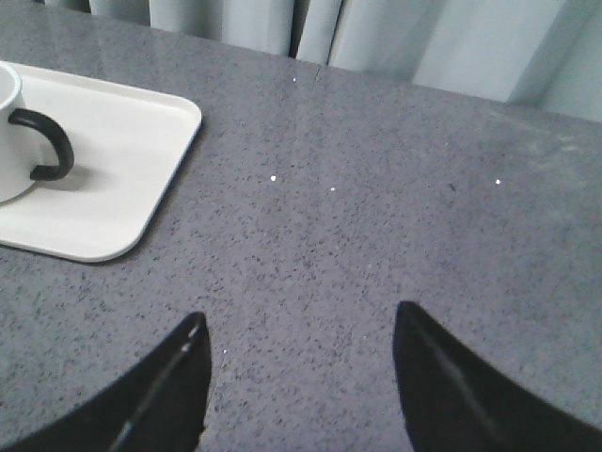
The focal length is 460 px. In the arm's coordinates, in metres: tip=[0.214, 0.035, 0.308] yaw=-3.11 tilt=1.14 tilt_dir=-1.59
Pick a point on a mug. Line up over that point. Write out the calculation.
Mug: at (22, 159)
Spot straight below the gripper: below the image
Offset right in the image: about -0.208 m
Offset up in the image: about 0.229 m
Image right, in the arm's axes = (cos(yaw), sin(yaw)) = (cos(-3.11), sin(-3.11)) = (-1.000, -0.032)
Image up, in the arm's axes = (-sin(yaw), cos(yaw)) = (0.032, -1.000)
Move = offset right * image right + offset up * image up = -0.208 * (-1.000, -0.032) + 0.229 * (0.032, -1.000) = (0.215, -0.222) m
Target = tip + move = (0.214, 0.035) + (0.215, -0.222) = (0.429, -0.187) m
Length of the move = sqrt(0.215^2 + (-0.222)^2) = 0.309 m
Lined up before the move (within 0.02 m)? 0.309 >= 0.02, so no
